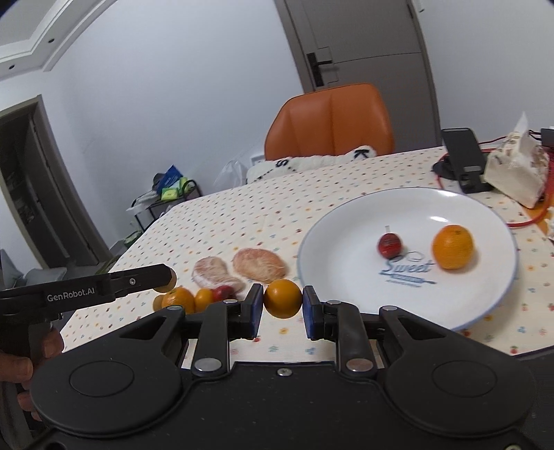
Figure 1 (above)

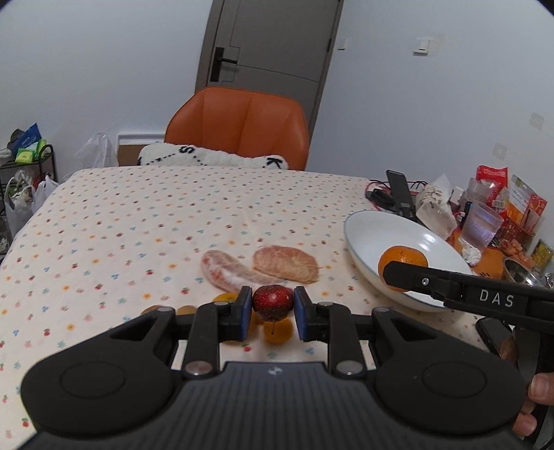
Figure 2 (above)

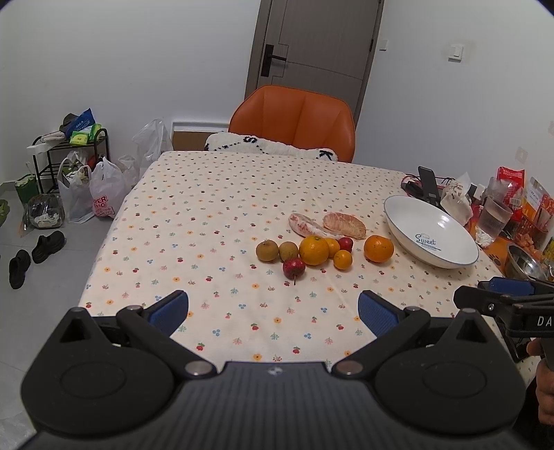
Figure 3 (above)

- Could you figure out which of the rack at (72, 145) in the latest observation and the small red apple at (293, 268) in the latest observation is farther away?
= rack
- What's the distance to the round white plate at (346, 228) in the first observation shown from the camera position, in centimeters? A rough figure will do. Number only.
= 28
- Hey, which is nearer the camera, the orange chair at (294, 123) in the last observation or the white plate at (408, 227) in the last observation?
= white plate
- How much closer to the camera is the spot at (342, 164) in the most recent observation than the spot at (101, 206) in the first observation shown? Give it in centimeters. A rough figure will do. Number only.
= 160
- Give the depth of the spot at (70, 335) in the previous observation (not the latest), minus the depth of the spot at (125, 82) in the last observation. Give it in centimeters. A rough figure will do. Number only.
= -117
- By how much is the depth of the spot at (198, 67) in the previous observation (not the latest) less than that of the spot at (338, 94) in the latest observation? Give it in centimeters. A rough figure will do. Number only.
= 37
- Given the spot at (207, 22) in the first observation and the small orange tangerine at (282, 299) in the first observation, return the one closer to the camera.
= small orange tangerine at (282, 299) in the first observation
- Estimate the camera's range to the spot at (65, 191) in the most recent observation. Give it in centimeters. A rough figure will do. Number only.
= 122
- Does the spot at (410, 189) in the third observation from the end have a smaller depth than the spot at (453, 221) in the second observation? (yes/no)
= yes
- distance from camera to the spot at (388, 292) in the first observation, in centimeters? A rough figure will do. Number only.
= 21
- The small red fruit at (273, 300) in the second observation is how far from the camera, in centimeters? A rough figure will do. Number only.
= 14
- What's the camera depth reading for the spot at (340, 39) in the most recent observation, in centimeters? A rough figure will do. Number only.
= 141
